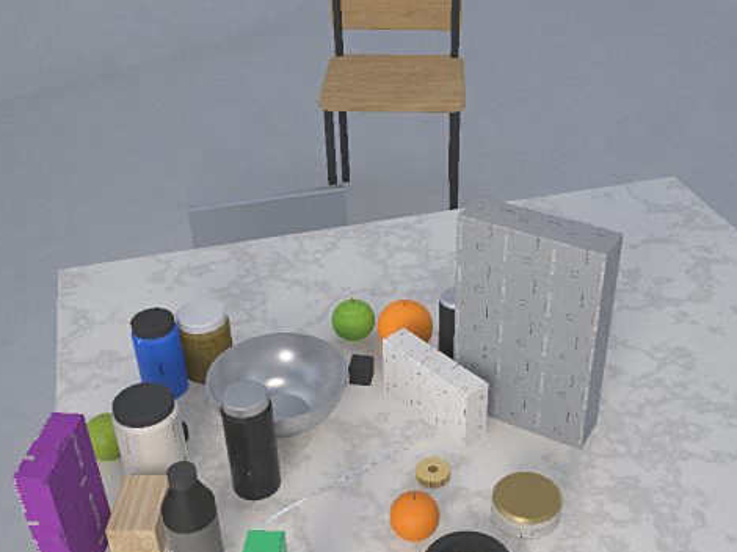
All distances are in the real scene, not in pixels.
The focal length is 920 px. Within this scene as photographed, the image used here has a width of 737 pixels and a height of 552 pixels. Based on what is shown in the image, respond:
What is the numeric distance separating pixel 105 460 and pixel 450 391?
45.1 cm

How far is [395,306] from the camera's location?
1.364 meters

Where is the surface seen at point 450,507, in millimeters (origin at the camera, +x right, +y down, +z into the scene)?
(102, 286, 1128)

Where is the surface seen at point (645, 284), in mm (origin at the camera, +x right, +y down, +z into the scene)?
(467, 14, 1527)

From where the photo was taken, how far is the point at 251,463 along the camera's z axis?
1.110 meters

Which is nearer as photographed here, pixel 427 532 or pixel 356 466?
pixel 427 532

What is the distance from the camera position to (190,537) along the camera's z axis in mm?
991

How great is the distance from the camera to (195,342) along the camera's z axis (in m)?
1.300

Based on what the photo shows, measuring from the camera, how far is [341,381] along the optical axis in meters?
1.272

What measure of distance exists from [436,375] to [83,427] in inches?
17.16

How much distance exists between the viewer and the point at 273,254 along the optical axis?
1.644 metres

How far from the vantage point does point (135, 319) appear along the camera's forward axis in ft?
4.173

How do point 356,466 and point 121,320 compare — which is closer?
point 356,466

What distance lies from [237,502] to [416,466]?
0.747ft

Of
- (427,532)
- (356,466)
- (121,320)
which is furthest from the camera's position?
(121,320)

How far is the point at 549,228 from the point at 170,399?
1.655ft

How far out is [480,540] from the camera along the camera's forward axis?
1.051 metres
